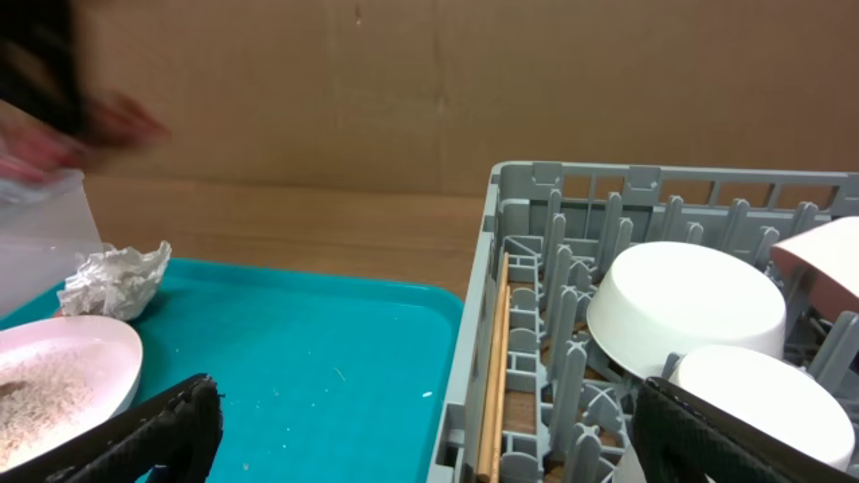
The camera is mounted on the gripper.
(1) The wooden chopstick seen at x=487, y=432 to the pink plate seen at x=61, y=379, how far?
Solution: 319 mm
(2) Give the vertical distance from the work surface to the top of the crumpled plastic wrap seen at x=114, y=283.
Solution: 58 mm
